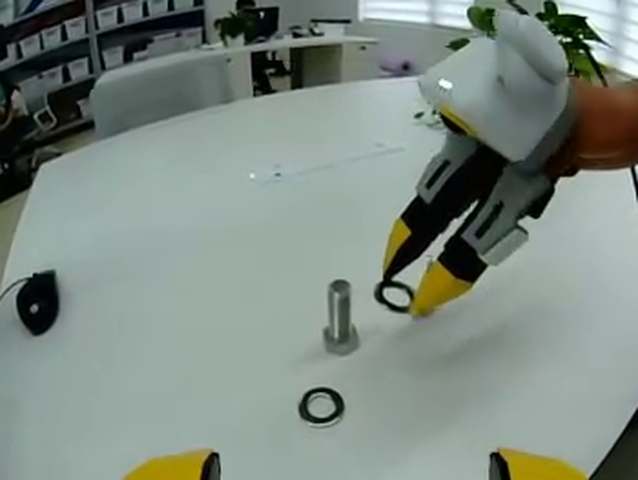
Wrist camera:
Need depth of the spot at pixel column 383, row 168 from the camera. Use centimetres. Around 65.6 cm.
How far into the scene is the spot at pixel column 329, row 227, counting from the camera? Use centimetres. Around 50.3 cm.
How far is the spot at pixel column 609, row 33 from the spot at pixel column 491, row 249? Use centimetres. Around 283.7 cm.
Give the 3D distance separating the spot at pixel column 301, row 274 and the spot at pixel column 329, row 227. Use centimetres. Around 10.1 cm.
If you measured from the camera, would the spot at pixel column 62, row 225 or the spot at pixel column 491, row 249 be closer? The spot at pixel column 491, row 249.
